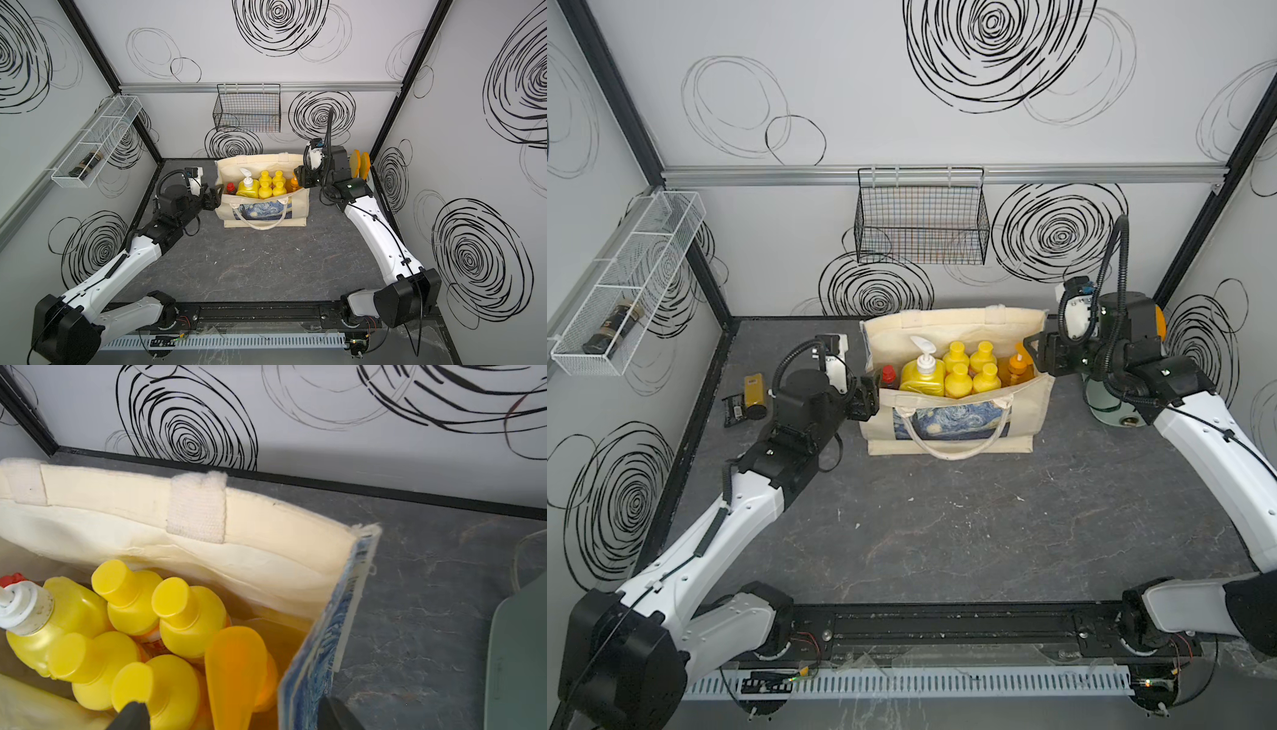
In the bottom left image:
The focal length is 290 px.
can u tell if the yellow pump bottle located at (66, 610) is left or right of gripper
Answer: Hmm, left.
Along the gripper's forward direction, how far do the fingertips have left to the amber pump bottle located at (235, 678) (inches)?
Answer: That'd be 1.5 inches.
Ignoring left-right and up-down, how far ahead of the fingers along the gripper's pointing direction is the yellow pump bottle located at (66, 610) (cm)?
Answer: 12.5 centimeters or so.
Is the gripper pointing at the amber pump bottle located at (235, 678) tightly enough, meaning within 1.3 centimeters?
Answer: Nope
